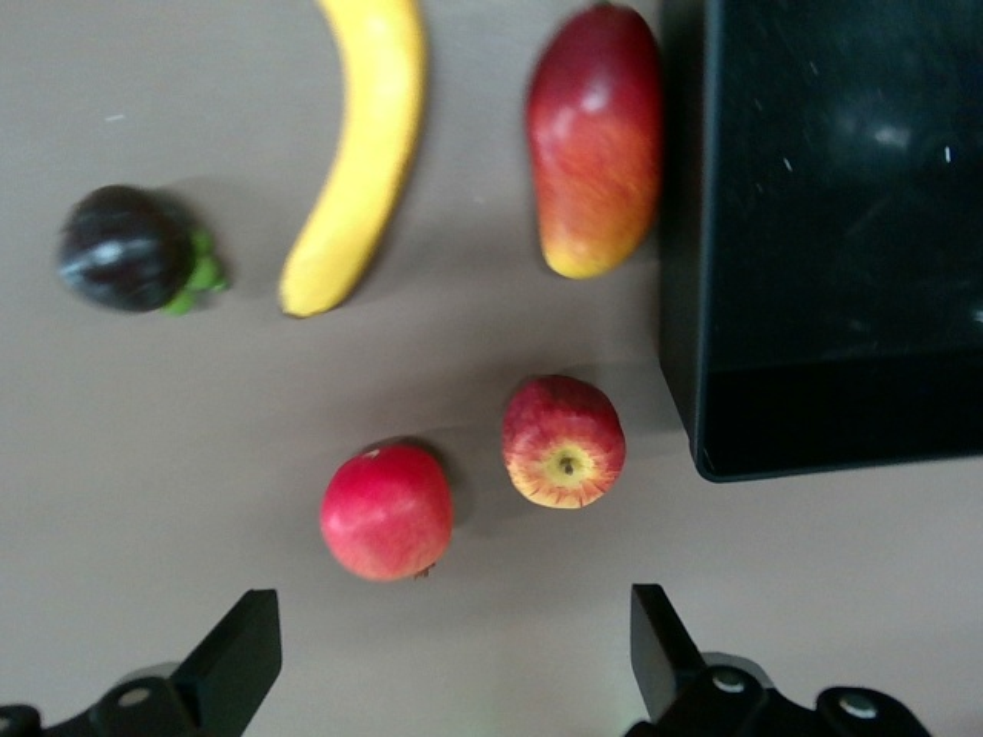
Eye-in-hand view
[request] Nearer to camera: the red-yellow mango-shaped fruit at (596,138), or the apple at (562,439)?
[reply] red-yellow mango-shaped fruit
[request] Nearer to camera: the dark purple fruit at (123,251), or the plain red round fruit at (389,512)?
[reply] dark purple fruit
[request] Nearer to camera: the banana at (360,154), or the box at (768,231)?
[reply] banana
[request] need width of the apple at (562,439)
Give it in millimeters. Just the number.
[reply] 65
